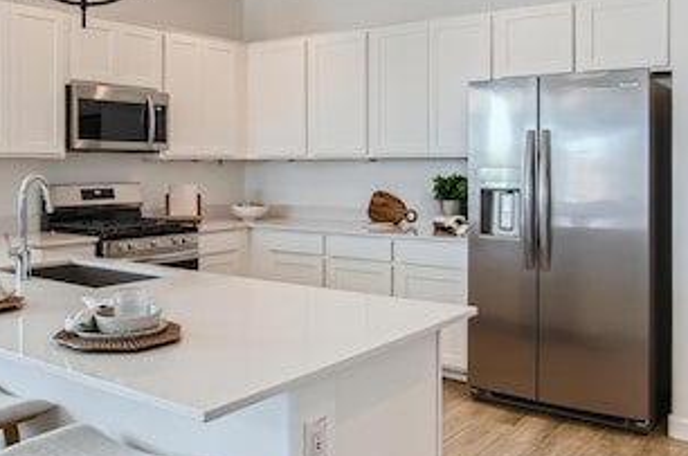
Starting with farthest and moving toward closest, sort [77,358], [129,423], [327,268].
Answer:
[327,268] → [129,423] → [77,358]

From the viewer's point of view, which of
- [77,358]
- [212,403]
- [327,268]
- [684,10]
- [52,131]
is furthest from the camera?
[327,268]

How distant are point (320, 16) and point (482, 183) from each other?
223 cm

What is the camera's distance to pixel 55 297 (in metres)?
2.35

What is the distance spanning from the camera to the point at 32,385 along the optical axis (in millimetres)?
2221

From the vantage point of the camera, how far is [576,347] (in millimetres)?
3760

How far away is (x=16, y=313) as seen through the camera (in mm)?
2109

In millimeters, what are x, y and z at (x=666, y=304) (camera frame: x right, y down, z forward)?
(1638, 368, 3844)

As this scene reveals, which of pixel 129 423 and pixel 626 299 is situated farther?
pixel 626 299

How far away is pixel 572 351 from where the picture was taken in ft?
12.4

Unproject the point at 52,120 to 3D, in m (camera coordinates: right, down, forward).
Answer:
(-1.71, -0.64, 4.04)

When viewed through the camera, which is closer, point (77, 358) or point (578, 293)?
point (77, 358)

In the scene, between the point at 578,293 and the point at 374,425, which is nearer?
the point at 374,425

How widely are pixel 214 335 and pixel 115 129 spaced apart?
2851 mm

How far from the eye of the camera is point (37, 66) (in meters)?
3.92

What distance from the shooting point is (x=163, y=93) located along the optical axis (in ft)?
15.3

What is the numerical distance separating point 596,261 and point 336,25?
108 inches

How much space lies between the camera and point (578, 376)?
12.4 ft

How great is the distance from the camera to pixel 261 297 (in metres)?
2.38

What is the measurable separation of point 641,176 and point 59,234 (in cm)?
319

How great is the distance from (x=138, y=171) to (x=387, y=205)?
69.5 inches

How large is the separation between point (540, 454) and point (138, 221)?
2.74m

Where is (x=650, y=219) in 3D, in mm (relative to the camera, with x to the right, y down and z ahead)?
(1453, -61, 3523)
